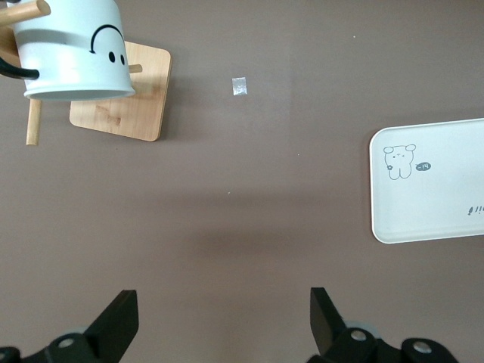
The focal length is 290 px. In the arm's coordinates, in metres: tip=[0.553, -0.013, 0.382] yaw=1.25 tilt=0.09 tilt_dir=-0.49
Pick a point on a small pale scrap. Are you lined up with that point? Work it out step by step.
Small pale scrap: pixel (239, 83)
Spot straight below the gripper: (242, 180)
Offset right in the image: about 0.000 m
Offset up in the image: about 0.174 m
Image right, in the arm's axes = (cos(yaw), sin(yaw)) = (cos(1.25), sin(1.25)) = (0.315, 0.949)
Image up, in the arm's axes = (-sin(yaw), cos(yaw)) = (-0.949, 0.315)
Move = offset right * image right + offset up * image up = 0.000 * (0.315, 0.949) + 0.174 * (-0.949, 0.315) = (-0.165, 0.055) m
Target = tip + move = (0.553, -0.013) + (-0.165, 0.055) = (0.388, 0.042) m
Distance to move = sqrt((-0.165)^2 + 0.055^2) = 0.174 m
Lined up (within 0.02 m)? 0.174 >= 0.02, so no
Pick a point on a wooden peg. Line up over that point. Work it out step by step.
Wooden peg: pixel (35, 103)
Spot straight below the gripper: (242, 180)
Offset right in the image: about -0.196 m
Offset up in the image: about 0.123 m
Image right, in the arm's axes = (cos(yaw), sin(yaw)) = (cos(1.25), sin(1.25)) = (0.315, 0.949)
Image up, in the arm's axes = (-sin(yaw), cos(yaw)) = (-0.949, 0.315)
Move = offset right * image right + offset up * image up = -0.196 * (0.315, 0.949) + 0.123 * (-0.949, 0.315) = (-0.178, -0.147) m
Target = tip + move = (0.553, -0.013) + (-0.178, -0.147) = (0.375, -0.160) m
Distance to move = sqrt((-0.178)^2 + (-0.147)^2) = 0.231 m
Lined up before the move (within 0.02 m)? 0.231 >= 0.02, so no
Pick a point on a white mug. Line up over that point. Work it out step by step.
White mug: pixel (71, 48)
Spot straight below the gripper: (242, 180)
Offset right in the image: about -0.127 m
Offset up in the image: about 0.160 m
Image right, in the arm's axes = (cos(yaw), sin(yaw)) = (cos(1.25), sin(1.25)) = (0.315, 0.949)
Image up, in the arm's axes = (-sin(yaw), cos(yaw)) = (-0.949, 0.315)
Move = offset right * image right + offset up * image up = -0.127 * (0.315, 0.949) + 0.160 * (-0.949, 0.315) = (-0.192, -0.070) m
Target = tip + move = (0.553, -0.013) + (-0.192, -0.070) = (0.361, -0.083) m
Distance to move = sqrt((-0.192)^2 + (-0.070)^2) = 0.204 m
Lined up before the move (within 0.02 m)? 0.204 >= 0.02, so no
